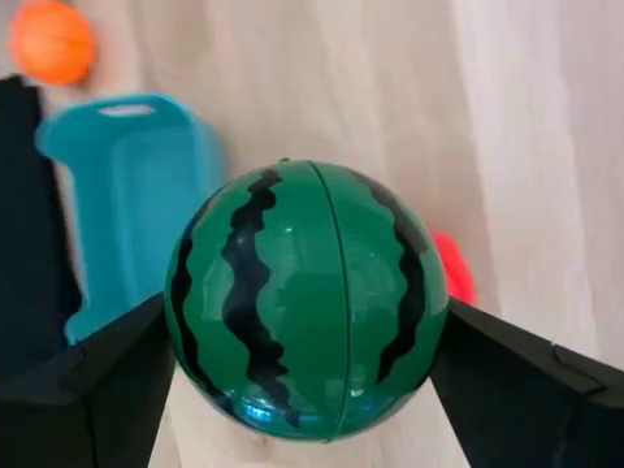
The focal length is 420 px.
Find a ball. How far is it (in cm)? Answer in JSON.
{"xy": [308, 294], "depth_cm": 6.7}
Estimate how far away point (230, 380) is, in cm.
7.0
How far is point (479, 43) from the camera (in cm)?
22.3
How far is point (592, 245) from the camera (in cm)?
22.3
